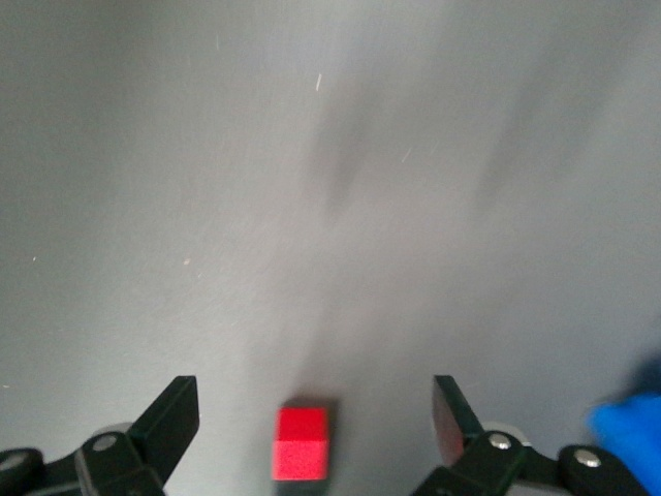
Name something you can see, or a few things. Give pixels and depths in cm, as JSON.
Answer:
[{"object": "red cube", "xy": [304, 443], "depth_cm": 28.5}]

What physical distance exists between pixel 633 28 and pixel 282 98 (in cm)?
21.3

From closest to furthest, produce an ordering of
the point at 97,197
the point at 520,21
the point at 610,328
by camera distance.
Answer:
the point at 520,21 < the point at 97,197 < the point at 610,328

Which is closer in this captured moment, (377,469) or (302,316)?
(302,316)

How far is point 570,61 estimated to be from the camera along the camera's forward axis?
24.0 centimetres

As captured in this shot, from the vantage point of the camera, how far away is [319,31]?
0.235 metres

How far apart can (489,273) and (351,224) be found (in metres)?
0.103

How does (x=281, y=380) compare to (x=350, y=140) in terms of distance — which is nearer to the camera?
(x=350, y=140)

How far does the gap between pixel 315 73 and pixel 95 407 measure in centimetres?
30.0

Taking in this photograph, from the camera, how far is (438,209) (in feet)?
0.875

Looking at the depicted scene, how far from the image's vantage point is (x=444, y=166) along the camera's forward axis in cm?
25.8

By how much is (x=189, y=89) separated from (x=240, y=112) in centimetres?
3.3

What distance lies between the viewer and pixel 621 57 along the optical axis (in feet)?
0.786

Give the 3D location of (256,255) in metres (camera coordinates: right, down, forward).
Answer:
(-0.053, 0.004, 0.276)

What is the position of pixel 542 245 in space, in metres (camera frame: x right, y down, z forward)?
(0.144, -0.003, 0.274)

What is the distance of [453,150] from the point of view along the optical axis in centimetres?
25.5

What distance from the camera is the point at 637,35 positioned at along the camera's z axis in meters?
0.236

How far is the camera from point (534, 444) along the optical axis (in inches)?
12.70
